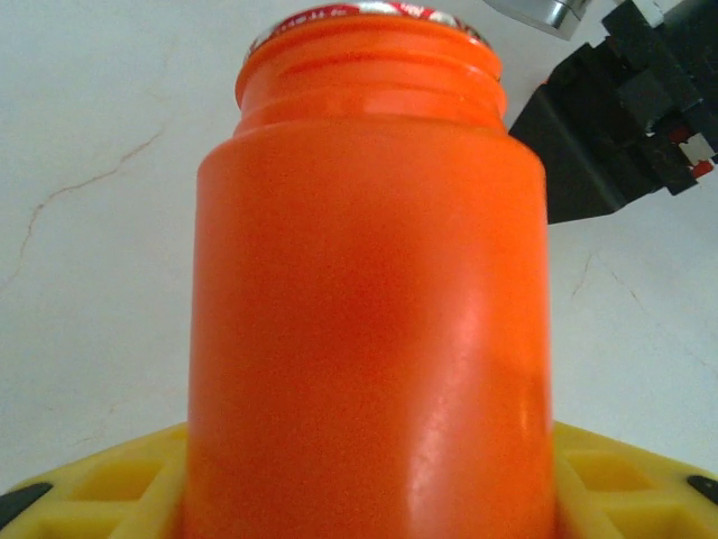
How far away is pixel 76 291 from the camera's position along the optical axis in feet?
0.655

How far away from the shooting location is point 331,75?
61mm

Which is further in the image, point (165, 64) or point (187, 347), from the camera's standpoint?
point (165, 64)

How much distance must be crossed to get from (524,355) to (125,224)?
21.1cm

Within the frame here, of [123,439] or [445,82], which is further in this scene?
[123,439]

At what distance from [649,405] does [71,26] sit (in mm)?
392

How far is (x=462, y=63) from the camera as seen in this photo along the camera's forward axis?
0.208 feet

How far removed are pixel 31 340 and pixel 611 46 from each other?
0.266 meters

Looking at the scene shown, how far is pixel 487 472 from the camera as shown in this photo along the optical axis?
55mm

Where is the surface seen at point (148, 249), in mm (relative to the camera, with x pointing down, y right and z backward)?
(-9, -103, -214)

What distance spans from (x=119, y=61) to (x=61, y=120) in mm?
50

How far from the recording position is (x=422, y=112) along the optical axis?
0.199ft

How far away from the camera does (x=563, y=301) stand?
0.848 ft

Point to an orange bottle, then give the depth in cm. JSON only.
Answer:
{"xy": [369, 292], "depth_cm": 5.4}

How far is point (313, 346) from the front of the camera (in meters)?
0.054

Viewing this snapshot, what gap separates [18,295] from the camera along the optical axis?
0.193 m

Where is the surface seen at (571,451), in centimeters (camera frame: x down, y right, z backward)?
(2.9, 3.3, -6.8)

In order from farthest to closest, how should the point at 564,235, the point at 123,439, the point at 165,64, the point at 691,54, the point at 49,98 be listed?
1. the point at 564,235
2. the point at 165,64
3. the point at 49,98
4. the point at 123,439
5. the point at 691,54
